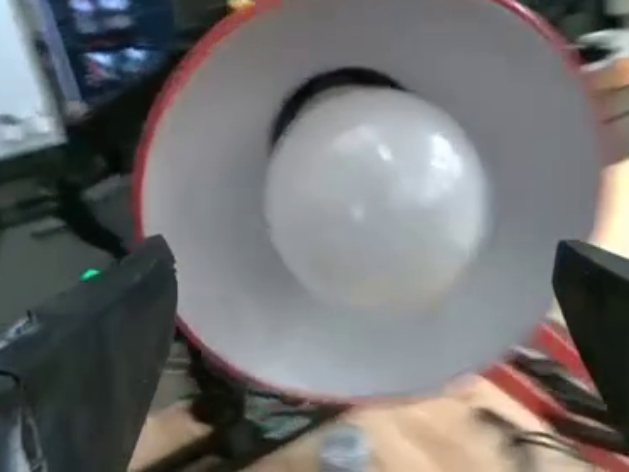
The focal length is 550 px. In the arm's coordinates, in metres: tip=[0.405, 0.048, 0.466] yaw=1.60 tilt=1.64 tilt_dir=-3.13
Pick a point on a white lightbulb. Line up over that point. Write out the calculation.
White lightbulb: pixel (379, 208)
Going straight down, the gripper lands: below the picture
Gap right in the picture ≈ 0.005 m
Gap up in the picture ≈ 0.038 m
Picture right, in the arm's axes = (cos(yaw), sin(yaw)) = (cos(1.60), sin(1.60)) = (-0.029, 1.000)
Picture up, in the arm's axes = (-sin(yaw), cos(yaw)) = (-1.000, -0.029)
Move = gap right × picture right + gap up × picture up = 0.005 × (-0.029, 1.000) + 0.038 × (-1.000, -0.029) = (-0.038, 0.004) m
New position = tip + move = (0.405, 0.048) + (-0.038, 0.004) = (0.367, 0.052) m
Length of the move = √((-0.038)² + 0.004²) = 0.038 m
Already lined up (within 0.02 m)? 0.038 ≥ 0.02, so no
